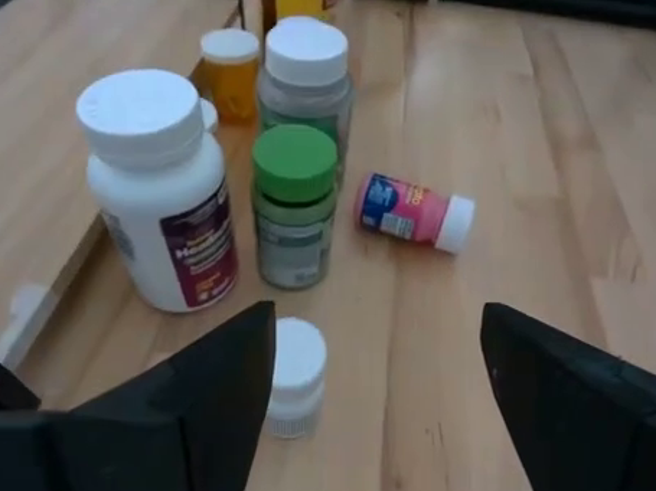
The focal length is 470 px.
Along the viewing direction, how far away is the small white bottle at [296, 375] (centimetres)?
Close to 19.4 cm.
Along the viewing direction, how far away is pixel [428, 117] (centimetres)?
Close to 43.0 cm.
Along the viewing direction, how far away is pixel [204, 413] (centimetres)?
Close to 6.5 cm.
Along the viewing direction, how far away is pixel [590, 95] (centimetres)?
Close to 47.4 cm.
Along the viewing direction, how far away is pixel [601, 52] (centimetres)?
Close to 53.7 cm.
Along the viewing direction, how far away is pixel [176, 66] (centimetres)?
Close to 37.7 cm.
